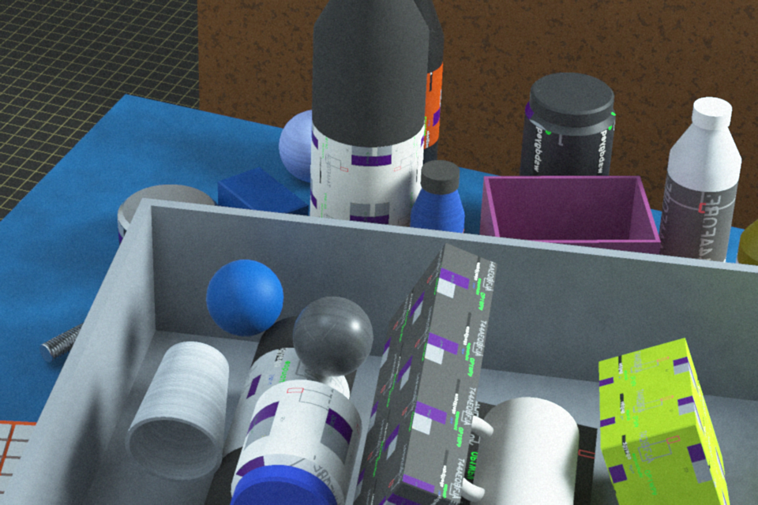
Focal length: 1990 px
Question: Where along the depth axis is the cup at x=186, y=400, counting from the camera (metres)? Number only.
Answer: 1.33

Question: Is the spot at pixel x=331, y=76 further away from the camera than the mug at x=524, y=455?
Answer: yes

Question: Can you tell if the spot at pixel x=521, y=381 is closer to the camera than the spot at pixel x=271, y=57?
Answer: yes

Question: Any idea how far the ball at x=332, y=336 is from the cup at x=186, y=400 (metres)? Number only.
Answer: 0.11

Question: what depth is the ball at x=332, y=336 at
Use metres. Number only.
Answer: 1.38

Question: So how far away from us is the spot at pixel x=326, y=128 in this picture (metres)? Number only.
Answer: 1.52

Question: distance from camera to the spot at pixel x=166, y=173 (metres)? Number only.
Answer: 1.77

Question: the spot at pixel x=501, y=182 further than 1.2 m from cam
Answer: yes

